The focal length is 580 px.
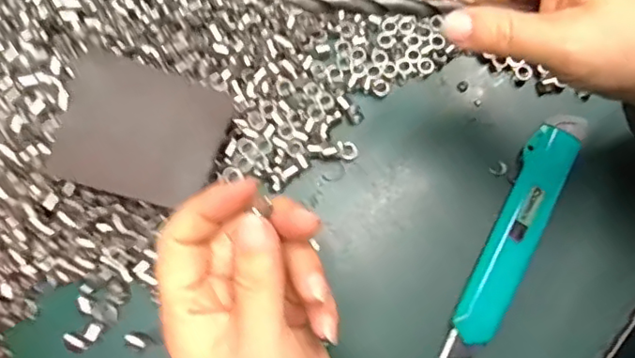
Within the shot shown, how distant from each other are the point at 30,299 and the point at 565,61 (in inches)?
12.24

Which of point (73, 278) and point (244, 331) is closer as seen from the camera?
point (244, 331)

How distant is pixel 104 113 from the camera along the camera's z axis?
304 millimetres

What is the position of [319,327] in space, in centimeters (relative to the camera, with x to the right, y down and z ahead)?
(0.1, 6.1, 24.8)

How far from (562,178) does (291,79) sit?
0.176 m

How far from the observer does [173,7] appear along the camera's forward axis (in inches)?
13.13

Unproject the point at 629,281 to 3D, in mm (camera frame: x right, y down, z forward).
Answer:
(186, 60, 338)

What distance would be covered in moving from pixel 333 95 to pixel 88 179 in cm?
14.8

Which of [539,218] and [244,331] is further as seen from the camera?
[539,218]

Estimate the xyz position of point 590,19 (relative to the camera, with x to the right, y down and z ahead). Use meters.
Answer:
(0.108, -0.063, 0.217)

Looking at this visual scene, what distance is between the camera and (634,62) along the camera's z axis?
0.217 meters

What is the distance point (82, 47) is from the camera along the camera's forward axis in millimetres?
332

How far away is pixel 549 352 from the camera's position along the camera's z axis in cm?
33.6

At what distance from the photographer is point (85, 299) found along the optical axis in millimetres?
344

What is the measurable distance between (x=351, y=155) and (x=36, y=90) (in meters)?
0.182

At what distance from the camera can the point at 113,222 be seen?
0.342 meters

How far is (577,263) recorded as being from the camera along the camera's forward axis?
0.345 m

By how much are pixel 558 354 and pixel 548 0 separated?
209mm

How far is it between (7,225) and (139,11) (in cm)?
13.9

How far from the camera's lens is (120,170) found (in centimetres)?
30.9

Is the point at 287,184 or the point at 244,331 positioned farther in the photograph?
the point at 287,184
